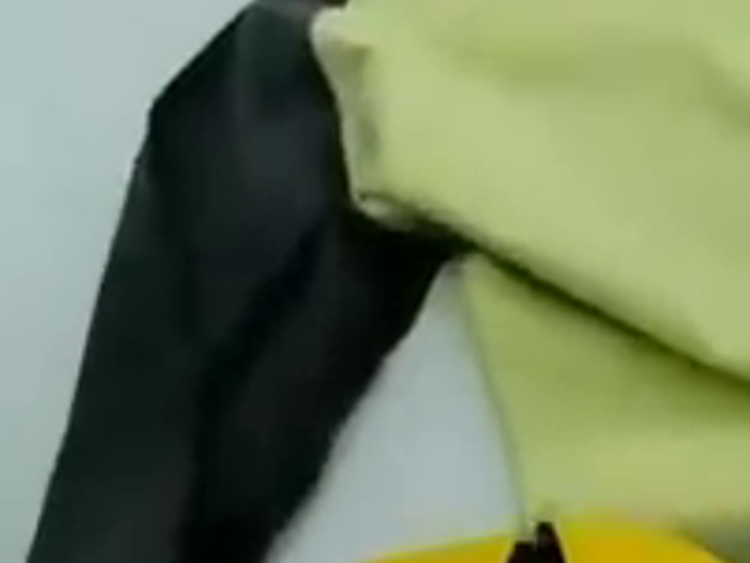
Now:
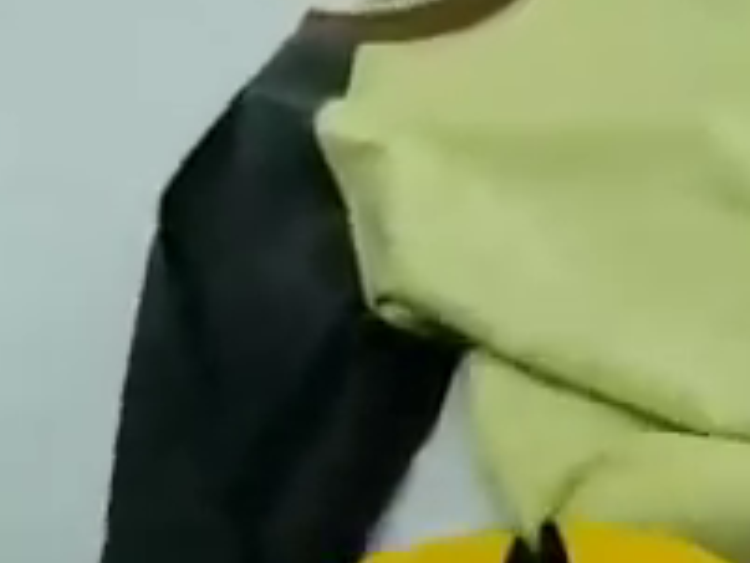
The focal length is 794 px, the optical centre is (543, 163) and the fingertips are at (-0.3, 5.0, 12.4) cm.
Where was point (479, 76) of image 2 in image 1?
out of view
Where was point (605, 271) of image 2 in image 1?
[602, 181]
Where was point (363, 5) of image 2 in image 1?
out of view
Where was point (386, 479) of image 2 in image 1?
[357, 377]
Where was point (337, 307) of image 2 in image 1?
[320, 202]
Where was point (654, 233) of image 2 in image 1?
[651, 142]
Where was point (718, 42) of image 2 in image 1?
out of view
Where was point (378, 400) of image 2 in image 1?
[356, 301]
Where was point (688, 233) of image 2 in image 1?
[689, 148]
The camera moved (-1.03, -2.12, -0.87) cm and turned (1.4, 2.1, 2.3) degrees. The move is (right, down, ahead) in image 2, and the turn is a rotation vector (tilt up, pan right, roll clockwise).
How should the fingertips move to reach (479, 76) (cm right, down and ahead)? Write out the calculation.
In image 1: out of view, so can't triangulate
Estimated depth ≈ 30.2 cm
Right of the camera = (x - centre x) * depth / focal length = (479 - 543) * 30.2 / 794 = -2.4 cm
Down from the camera = (y - centre y) * depth / focal length = (76 - 163) * 30.2 / 794 = -3.3 cm
Offset = (right, down, depth) - fingertips = (-2.4, -3.3, 30.2) - (-0.3, 5.0, 12.4) = (-2.1, -8.3, 17.8) cm
Would the fingertips close on that exact spot? no
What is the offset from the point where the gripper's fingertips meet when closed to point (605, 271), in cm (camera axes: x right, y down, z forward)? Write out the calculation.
In image 1: (602, 181)
Lens distortion: small
Corrected for the turn = (602, 181) rotated by (-1.4, -2.1, -2.3) degrees = (574, 199)
Shift in y = 199 - 271 = -72 px
Pixels from centre = 199 - 163 = 36 px
Depth = (focal length * move down - pixels from centre * move ahead) / shift = (794 * (-2.12) - 36 * (-0.87)) / (-72) = (-1683.28 - (-31.32)) / (-72) = -1651.96 / (-72) = 22.9 cm
Right of the camera = (x - centre x) * depth / focal length = (605 - 543) * 22.9 / 794 = 1.8 cm
Down from the camera = (y - centre y) * depth / focal length = (271 - 163) * 22.9 / 794 = 3.1 cm
Offset = (right, down, depth) - fingertips = (1.8, 3.1, 22.9) - (-0.3, 5.0, 12.4) = (2.1, -1.9, 10.5) cm
Would the fingertips close on that exact spot? no
